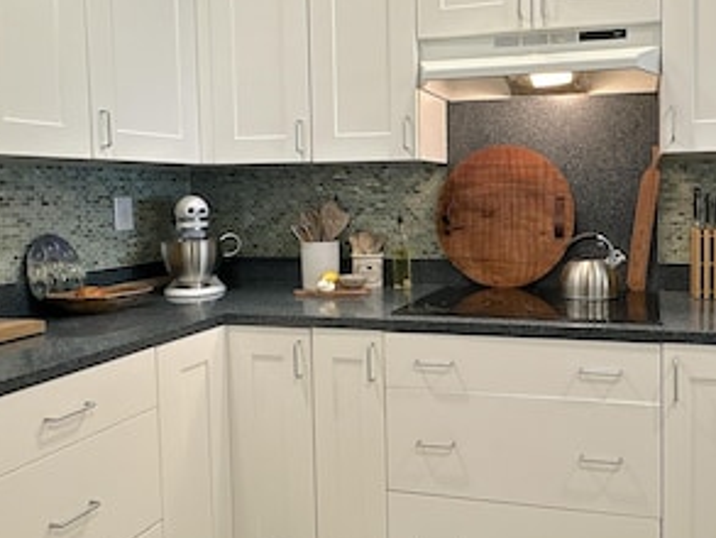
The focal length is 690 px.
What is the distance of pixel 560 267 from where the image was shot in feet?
7.66

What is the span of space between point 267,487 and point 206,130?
47.7 inches

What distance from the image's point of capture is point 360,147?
7.53 ft

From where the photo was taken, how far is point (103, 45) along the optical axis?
2.14 meters

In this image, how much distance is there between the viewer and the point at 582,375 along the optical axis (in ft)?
5.80

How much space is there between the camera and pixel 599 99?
2.23 metres

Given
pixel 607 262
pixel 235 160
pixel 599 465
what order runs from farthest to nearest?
pixel 235 160, pixel 607 262, pixel 599 465

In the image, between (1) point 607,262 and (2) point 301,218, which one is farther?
(2) point 301,218

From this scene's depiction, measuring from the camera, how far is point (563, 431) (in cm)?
181

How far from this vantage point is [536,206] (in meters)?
2.31

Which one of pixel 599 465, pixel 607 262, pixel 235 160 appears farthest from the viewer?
pixel 235 160

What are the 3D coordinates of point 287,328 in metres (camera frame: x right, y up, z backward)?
(-0.19, -0.17, -2.13)

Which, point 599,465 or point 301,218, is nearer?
point 599,465

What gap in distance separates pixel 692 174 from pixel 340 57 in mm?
1246

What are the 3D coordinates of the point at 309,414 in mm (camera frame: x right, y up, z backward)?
(-120, -422, -2132)

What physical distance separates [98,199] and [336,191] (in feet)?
2.65

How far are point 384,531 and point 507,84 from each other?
1.42 m

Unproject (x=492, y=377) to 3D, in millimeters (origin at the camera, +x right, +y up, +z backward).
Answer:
(383, -296, -1880)

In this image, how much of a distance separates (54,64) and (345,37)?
834 millimetres

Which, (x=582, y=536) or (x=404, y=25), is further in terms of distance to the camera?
(x=404, y=25)

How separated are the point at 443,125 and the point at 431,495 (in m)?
1.23

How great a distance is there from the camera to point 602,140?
7.36ft

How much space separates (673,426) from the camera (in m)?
1.69
